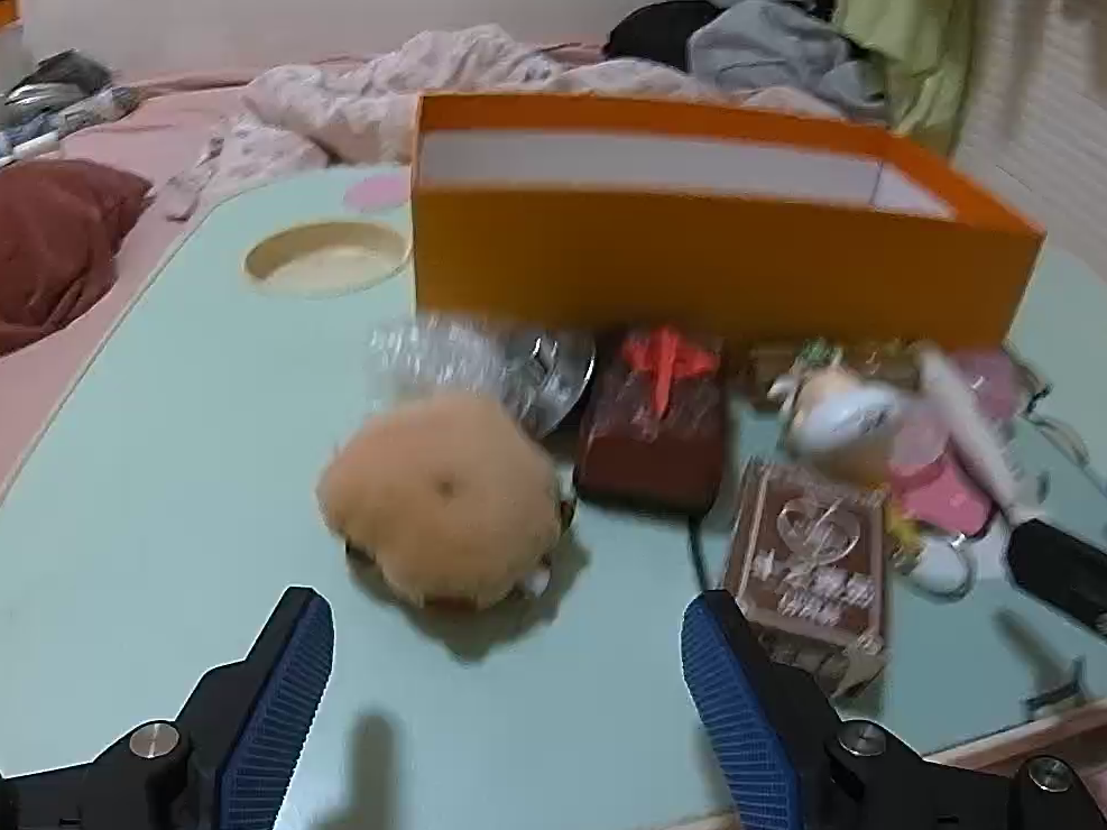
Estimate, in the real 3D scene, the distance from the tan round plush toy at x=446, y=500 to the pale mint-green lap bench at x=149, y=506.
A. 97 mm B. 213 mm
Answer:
A. 97 mm
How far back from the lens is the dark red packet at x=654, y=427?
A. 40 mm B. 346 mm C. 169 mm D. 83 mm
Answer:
C. 169 mm
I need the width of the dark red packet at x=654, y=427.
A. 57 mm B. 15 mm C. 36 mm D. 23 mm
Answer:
C. 36 mm
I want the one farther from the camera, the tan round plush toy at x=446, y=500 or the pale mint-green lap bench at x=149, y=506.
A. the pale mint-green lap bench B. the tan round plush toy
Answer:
A. the pale mint-green lap bench
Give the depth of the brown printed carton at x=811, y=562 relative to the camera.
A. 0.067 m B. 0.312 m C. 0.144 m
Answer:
C. 0.144 m
